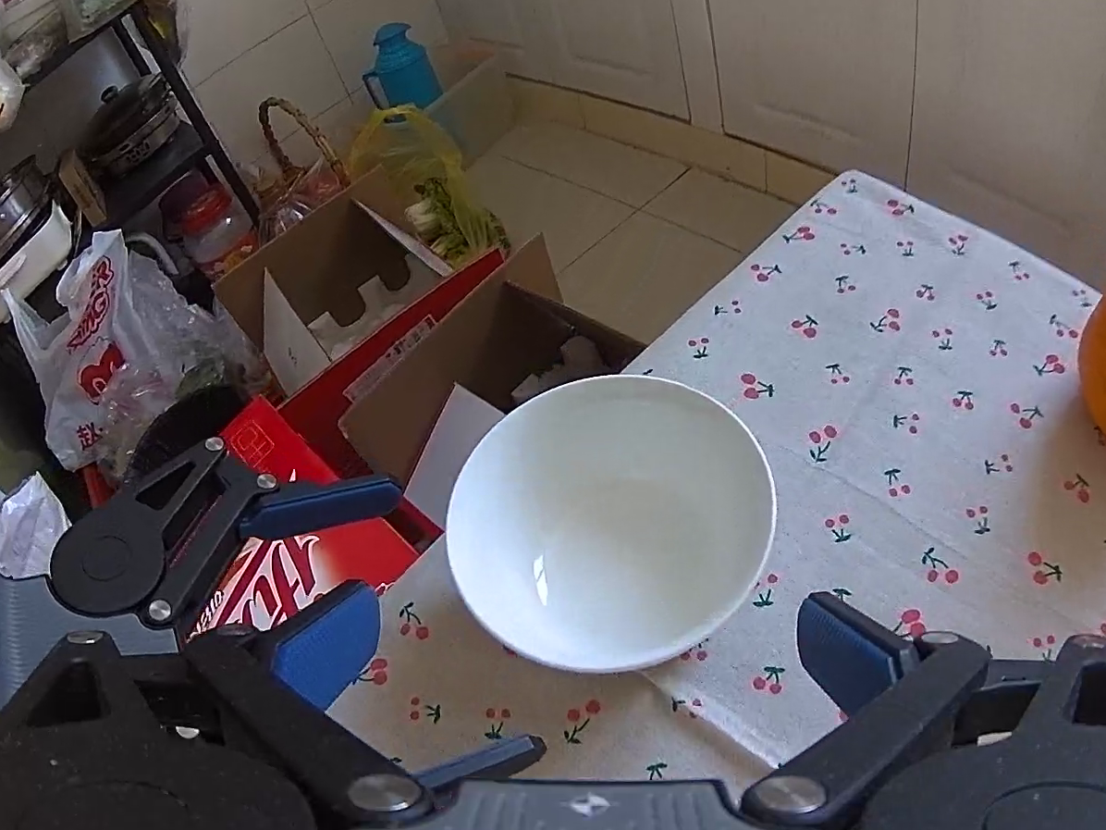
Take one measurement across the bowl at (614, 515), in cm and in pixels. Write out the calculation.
True size ≈ 11.1 cm
Edge pixels: (447, 524), (774, 524)
Size in pixels = 774 − 447 = 327 px
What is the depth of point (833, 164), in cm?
107.6
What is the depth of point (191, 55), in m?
1.16
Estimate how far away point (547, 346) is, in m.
0.83
